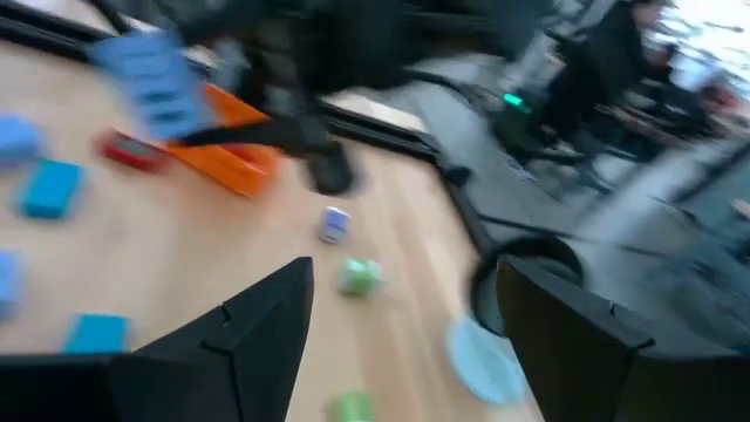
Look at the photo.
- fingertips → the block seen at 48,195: 15.1 inches
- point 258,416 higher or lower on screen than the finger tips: lower
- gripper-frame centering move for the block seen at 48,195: left by 12.0 inches, down by 2.1 inches
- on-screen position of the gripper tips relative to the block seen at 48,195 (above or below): below
